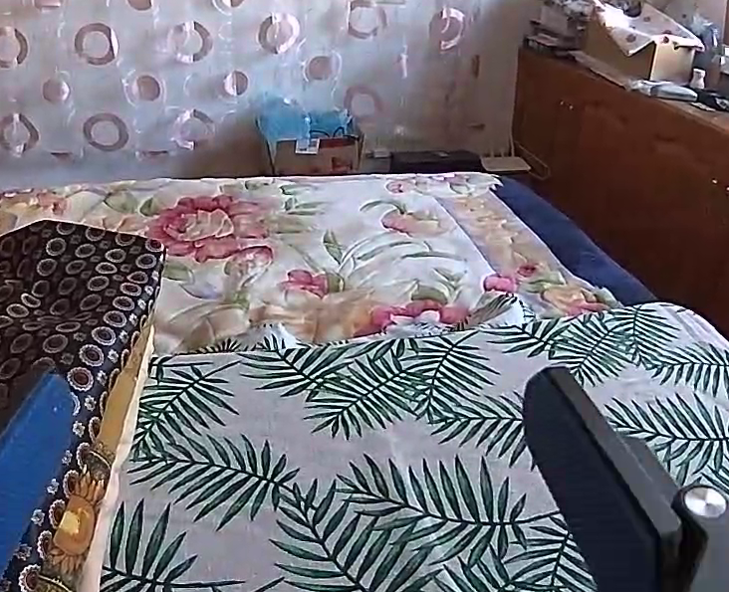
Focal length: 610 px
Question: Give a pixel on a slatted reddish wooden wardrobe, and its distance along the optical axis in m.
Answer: I don't see a slatted reddish wooden wardrobe.

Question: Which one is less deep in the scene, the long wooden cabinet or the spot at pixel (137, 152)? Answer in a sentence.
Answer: The long wooden cabinet is nearer.

